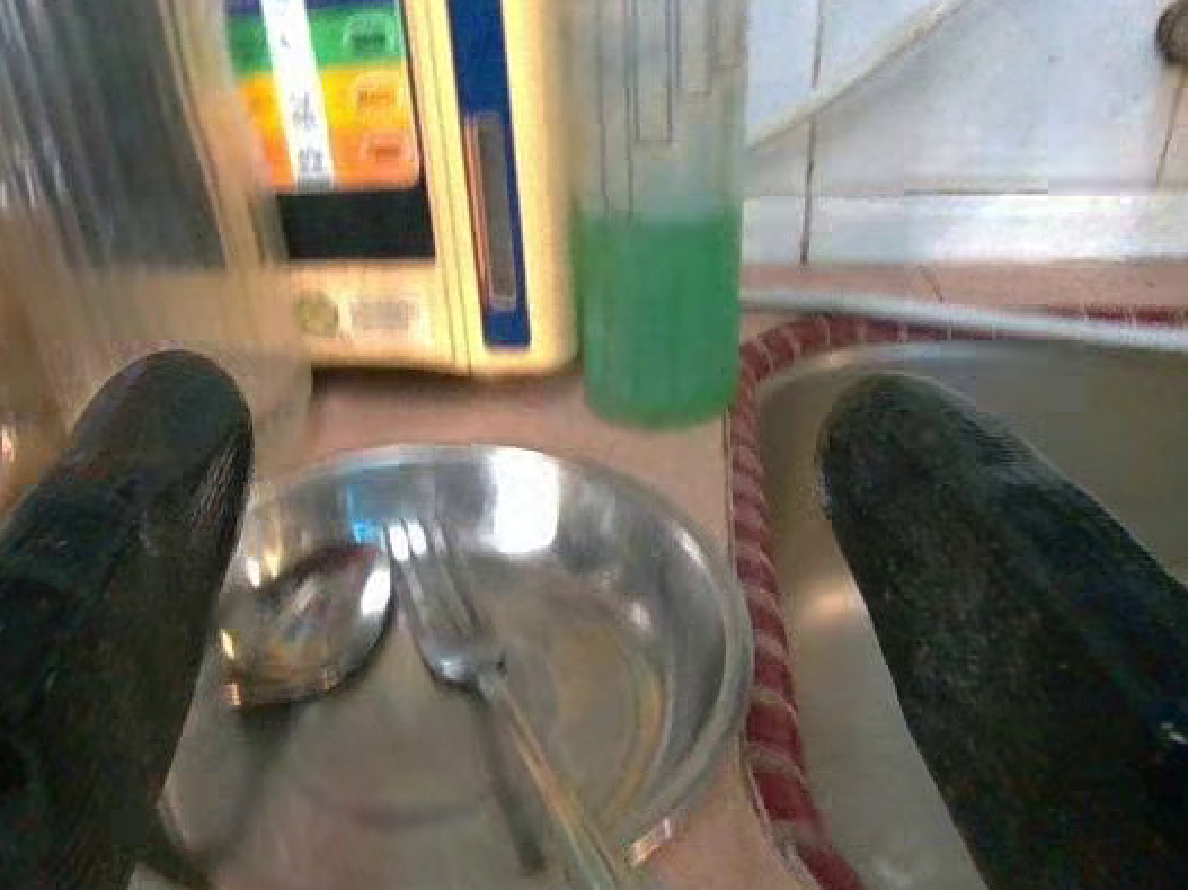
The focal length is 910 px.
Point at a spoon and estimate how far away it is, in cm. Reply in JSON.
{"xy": [303, 629], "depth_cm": 24.2}
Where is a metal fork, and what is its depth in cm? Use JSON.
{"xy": [458, 645], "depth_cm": 24.4}
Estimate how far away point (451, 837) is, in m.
0.191
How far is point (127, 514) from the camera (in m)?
0.072
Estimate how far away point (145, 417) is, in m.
0.086
